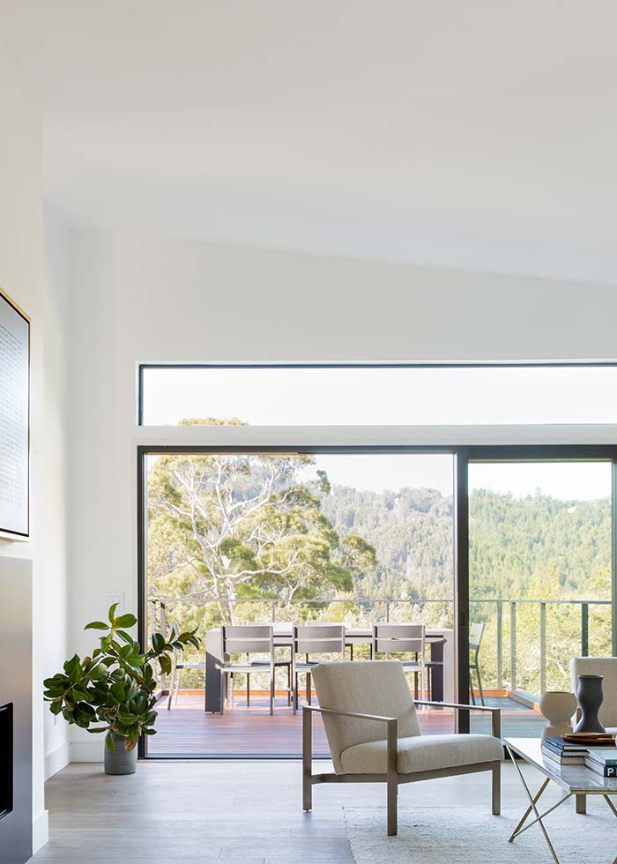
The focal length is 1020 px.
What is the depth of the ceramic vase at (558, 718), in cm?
475.8
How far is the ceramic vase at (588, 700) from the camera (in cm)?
466.0
